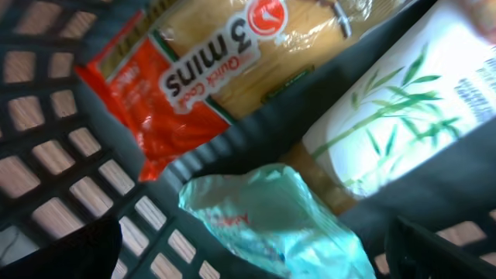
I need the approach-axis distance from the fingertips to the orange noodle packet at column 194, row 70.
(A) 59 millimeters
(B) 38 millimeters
A

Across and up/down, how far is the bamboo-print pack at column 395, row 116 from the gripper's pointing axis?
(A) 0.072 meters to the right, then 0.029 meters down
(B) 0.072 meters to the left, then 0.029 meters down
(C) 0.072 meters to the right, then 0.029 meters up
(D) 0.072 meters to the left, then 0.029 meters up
C

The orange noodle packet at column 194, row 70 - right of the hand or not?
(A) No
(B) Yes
A

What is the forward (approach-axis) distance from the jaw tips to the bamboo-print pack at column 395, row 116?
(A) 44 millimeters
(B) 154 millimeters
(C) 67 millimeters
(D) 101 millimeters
A

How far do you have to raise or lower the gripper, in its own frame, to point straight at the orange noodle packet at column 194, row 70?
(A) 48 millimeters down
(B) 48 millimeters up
B

